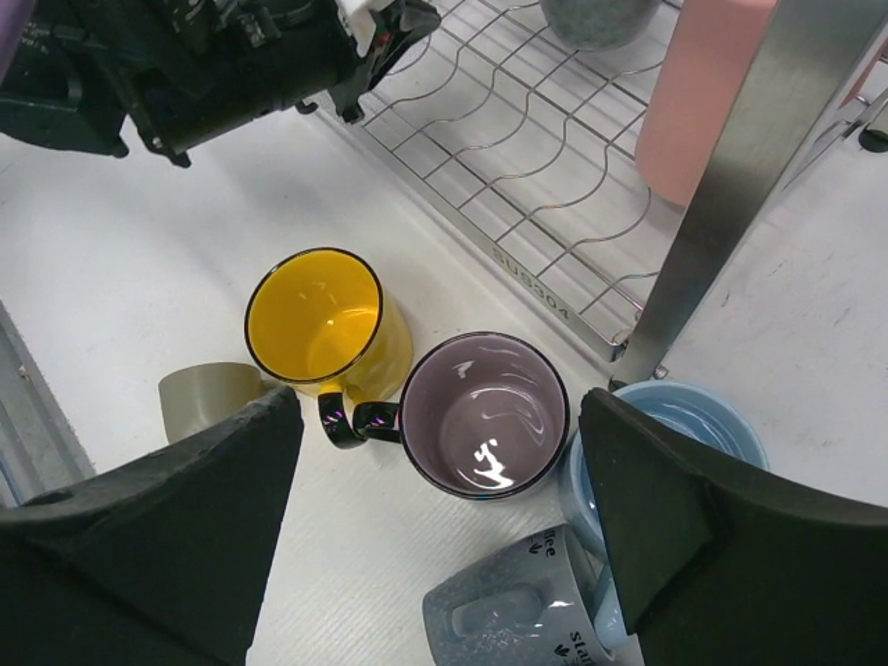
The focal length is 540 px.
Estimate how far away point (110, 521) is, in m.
0.065
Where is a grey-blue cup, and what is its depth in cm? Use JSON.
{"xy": [522, 607], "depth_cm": 26.3}
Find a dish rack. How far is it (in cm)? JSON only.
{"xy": [509, 125], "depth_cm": 45.1}
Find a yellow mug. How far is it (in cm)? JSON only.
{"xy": [325, 329], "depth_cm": 40.6}
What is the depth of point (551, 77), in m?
0.461
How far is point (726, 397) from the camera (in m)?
0.342
